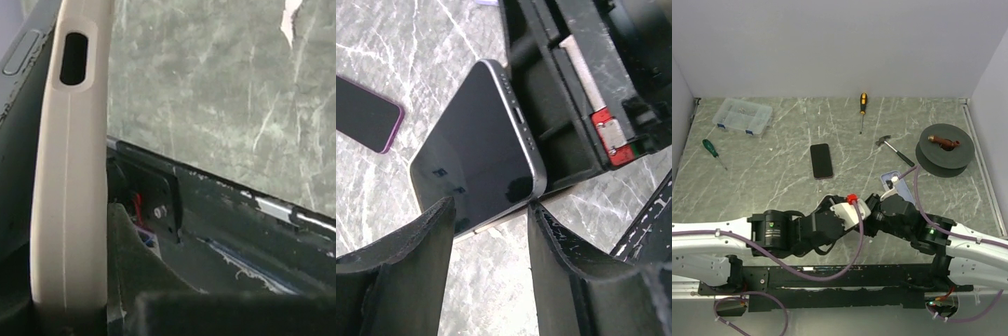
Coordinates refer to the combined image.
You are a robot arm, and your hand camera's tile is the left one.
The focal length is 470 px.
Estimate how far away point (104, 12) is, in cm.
11.0
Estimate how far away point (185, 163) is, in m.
0.41
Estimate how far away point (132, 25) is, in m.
0.42
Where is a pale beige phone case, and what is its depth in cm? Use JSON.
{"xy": [73, 163], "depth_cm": 8.6}
